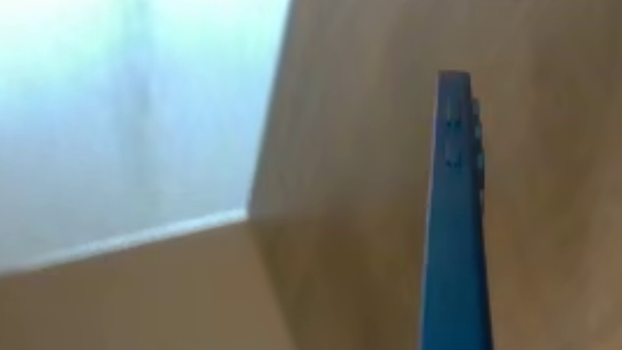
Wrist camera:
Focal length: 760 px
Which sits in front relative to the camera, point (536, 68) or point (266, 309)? point (536, 68)
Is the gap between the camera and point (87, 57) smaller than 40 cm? nope
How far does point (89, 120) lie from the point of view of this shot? around 75.2 cm
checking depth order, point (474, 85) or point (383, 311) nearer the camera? point (474, 85)
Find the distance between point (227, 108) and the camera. around 79.7 cm
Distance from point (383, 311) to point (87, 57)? around 31.6 cm
